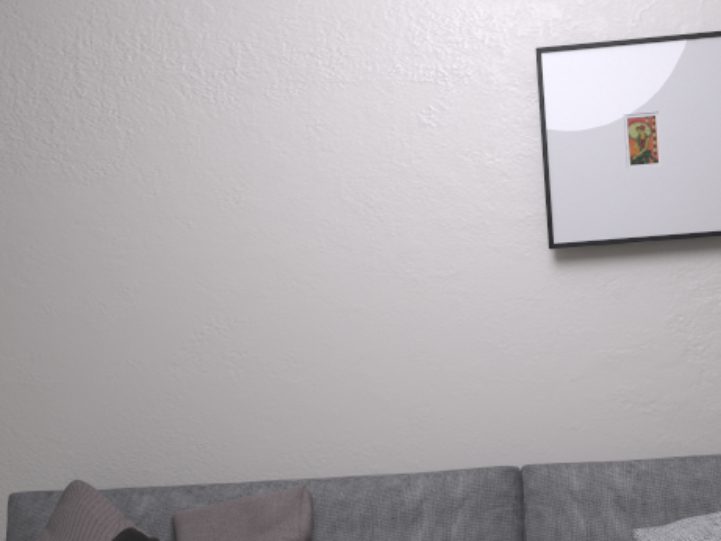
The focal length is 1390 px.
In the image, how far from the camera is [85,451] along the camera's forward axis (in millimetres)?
4345

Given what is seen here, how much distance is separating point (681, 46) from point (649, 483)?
1.25 meters

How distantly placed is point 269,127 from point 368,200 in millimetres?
372

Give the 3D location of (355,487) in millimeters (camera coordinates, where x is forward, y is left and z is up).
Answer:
(3780, 14, -588)

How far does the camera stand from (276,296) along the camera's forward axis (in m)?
4.22

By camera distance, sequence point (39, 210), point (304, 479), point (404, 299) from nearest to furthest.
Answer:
1. point (304, 479)
2. point (404, 299)
3. point (39, 210)

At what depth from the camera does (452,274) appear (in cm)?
408

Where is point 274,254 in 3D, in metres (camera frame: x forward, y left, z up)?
(4.23, 0.25, 0.05)

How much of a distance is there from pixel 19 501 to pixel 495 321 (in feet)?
4.71

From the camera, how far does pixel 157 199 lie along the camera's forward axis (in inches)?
171

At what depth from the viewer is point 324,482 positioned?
12.6ft

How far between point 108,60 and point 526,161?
1.31 metres

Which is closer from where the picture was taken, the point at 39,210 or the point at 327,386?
the point at 327,386

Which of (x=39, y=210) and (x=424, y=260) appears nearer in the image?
(x=424, y=260)

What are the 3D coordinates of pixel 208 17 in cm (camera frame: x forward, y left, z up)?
(432, 44, 75)

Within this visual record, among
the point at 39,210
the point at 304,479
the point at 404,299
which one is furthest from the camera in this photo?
the point at 39,210

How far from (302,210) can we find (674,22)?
1220 millimetres

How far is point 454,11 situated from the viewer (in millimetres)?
4129

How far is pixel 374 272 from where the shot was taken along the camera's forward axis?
163 inches

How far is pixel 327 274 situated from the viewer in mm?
4179

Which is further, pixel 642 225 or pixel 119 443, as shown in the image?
pixel 119 443

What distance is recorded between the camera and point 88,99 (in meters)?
4.41

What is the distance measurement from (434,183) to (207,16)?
2.81 feet
